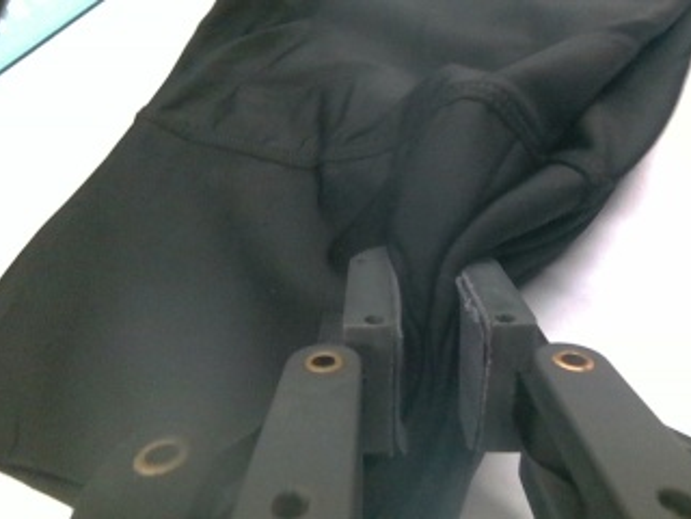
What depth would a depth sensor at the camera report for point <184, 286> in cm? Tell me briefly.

Seen from the camera, point <184, 286> lies at a depth of 17 cm.

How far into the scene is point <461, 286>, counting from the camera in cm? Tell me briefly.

Seen from the camera, point <461, 286> lies at a depth of 9 cm.

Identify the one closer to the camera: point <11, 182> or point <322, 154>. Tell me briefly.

The nearer to the camera, of point <11, 182> and point <322, 154>, is point <322, 154>.

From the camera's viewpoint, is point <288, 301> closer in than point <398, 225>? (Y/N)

N.

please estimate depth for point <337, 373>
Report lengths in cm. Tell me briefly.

Along the camera's viewing axis, point <337, 373> is 7 cm out.

